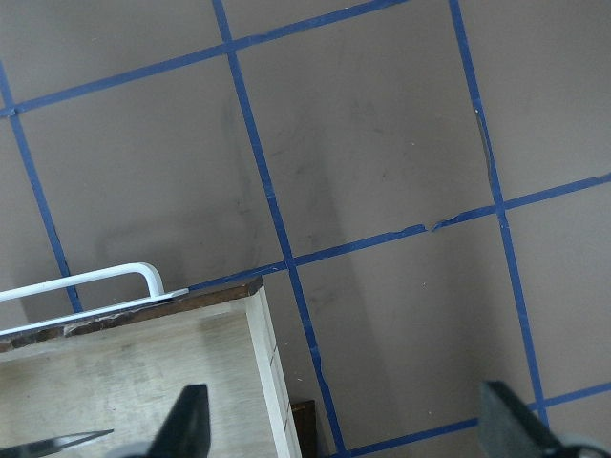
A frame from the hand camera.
The three-part move needed to put the fingertips on the scissors at 60,441 is 181 millimeters left, 99 millimeters down and 133 millimeters forward.
